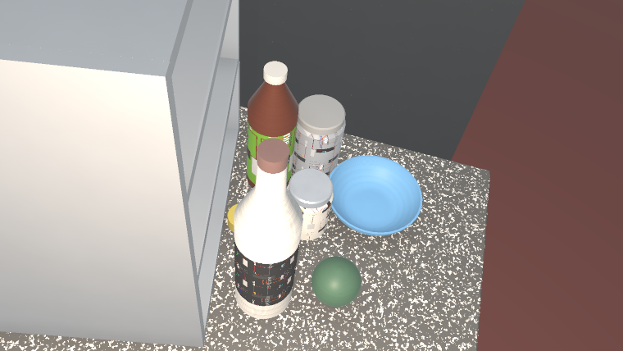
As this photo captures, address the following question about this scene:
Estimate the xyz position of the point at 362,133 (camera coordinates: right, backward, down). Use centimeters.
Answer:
(13.1, -146.2, -10.8)

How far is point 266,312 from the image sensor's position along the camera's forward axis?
0.73 meters

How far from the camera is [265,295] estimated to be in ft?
2.28

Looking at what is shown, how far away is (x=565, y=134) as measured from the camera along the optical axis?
80.91 inches

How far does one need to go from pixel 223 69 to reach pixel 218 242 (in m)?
0.24

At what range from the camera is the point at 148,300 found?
61.7 centimetres

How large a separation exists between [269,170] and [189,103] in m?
0.10

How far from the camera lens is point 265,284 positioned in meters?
0.67

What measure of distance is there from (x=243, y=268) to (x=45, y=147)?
0.30m

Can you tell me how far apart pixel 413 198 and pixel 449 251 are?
0.10 metres

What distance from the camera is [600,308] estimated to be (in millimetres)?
1634

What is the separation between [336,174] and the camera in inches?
34.27

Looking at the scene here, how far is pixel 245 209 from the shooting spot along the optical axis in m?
0.60

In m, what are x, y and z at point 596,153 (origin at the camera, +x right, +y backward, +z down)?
(1.009, -2.010, -0.077)

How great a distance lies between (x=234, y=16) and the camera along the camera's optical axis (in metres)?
0.75

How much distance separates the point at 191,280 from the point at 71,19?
28.9 centimetres

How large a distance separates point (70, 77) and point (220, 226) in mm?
472

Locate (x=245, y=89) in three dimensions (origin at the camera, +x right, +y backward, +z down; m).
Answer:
(-0.168, -1.448, -0.217)
